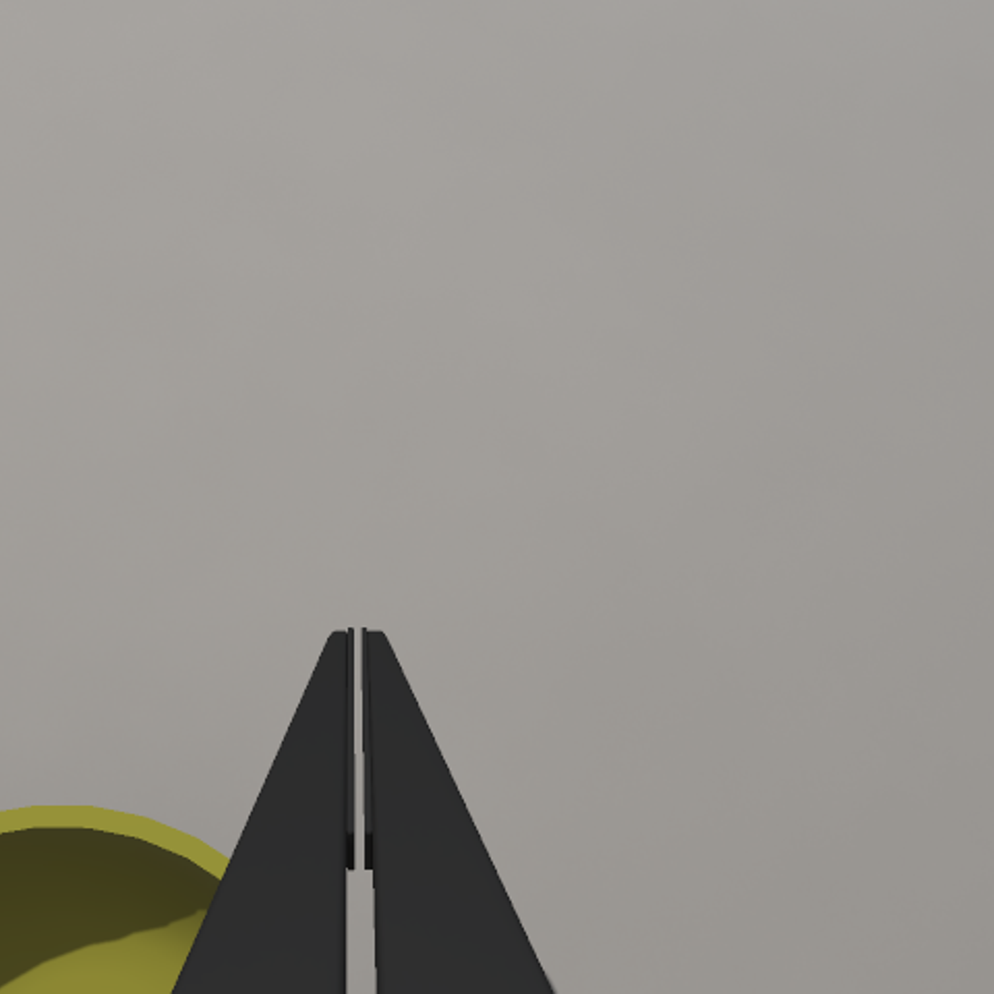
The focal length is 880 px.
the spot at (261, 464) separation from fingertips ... 7.2 centimetres
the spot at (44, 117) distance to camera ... 18.7 centimetres
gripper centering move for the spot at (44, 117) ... 6.5 centimetres to the left / 4.8 centimetres up
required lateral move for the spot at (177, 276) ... Left
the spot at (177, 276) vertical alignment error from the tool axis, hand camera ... 2.0 centimetres up
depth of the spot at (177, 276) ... 17.9 centimetres
